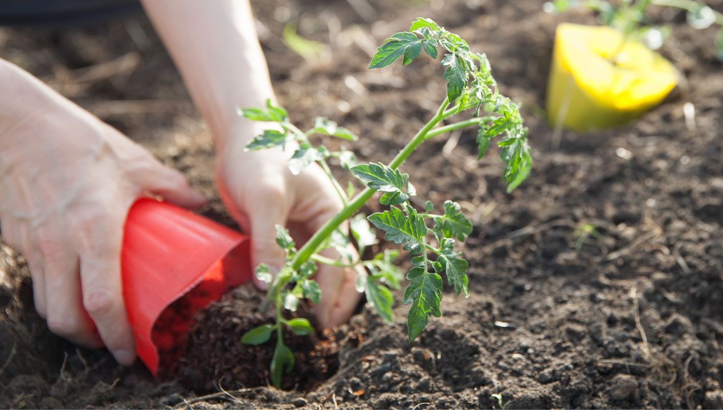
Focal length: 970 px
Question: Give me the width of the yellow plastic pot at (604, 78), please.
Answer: roughly 9.2cm

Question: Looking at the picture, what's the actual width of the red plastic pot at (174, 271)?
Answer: 8.3cm wide.

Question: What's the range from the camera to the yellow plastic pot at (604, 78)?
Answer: Its depth is about 68.3cm.

